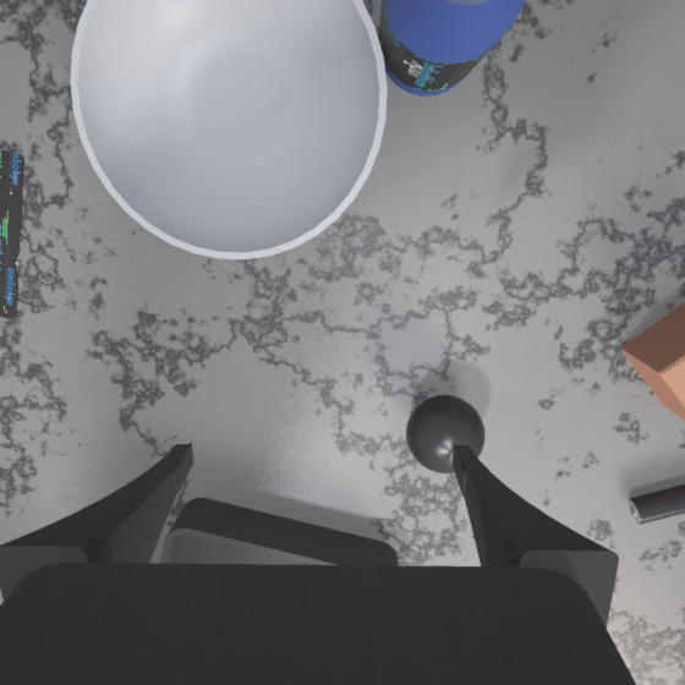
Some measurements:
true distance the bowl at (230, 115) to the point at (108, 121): 5 cm.
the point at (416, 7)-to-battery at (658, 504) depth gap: 13 cm.
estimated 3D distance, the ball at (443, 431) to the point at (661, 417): 13 cm.
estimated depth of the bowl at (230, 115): 26 cm.
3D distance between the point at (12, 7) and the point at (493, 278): 26 cm.
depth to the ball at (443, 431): 26 cm.
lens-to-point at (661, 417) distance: 30 cm.
